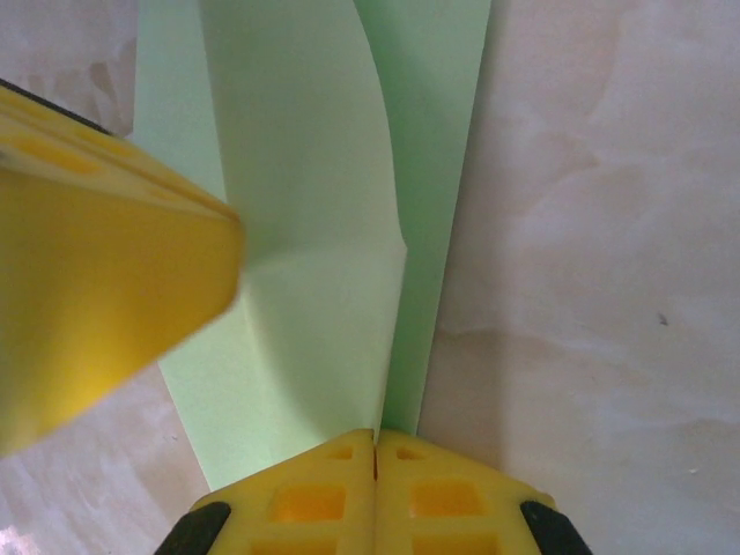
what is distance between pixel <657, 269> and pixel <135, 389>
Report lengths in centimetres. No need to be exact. 14 cm
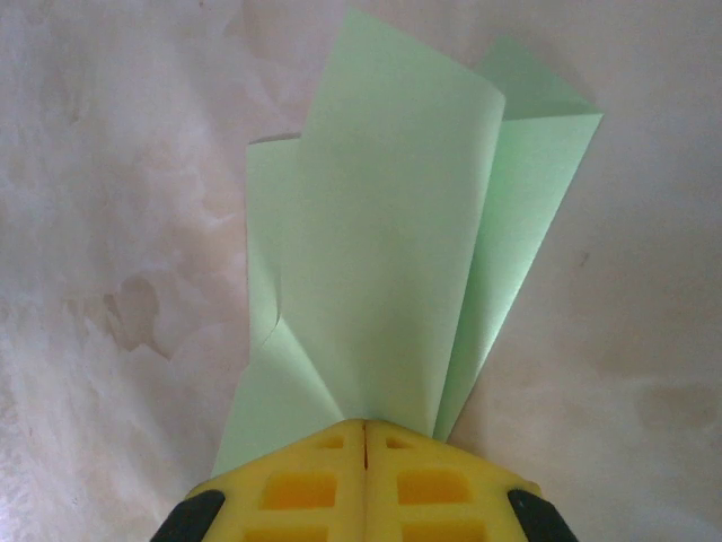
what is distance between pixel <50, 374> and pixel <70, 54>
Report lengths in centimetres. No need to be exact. 15 cm
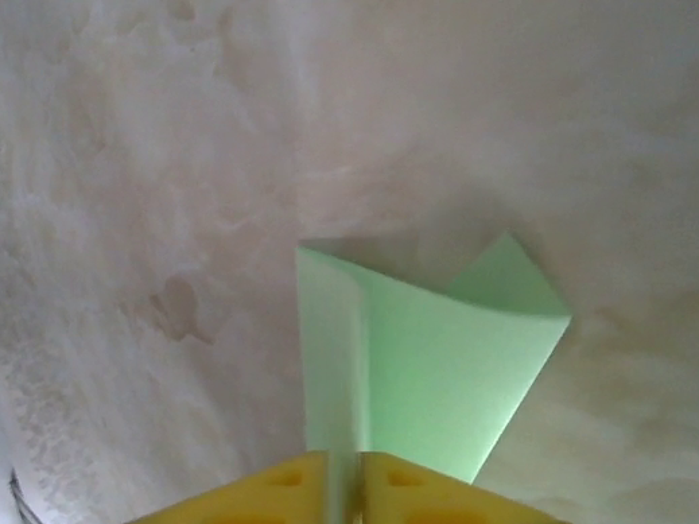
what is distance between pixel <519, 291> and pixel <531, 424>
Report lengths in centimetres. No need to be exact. 3 cm
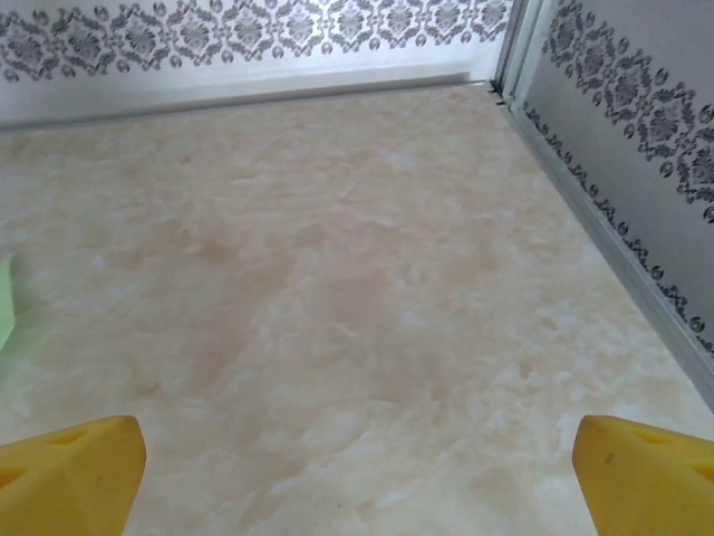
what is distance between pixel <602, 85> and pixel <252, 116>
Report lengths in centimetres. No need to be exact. 39 cm
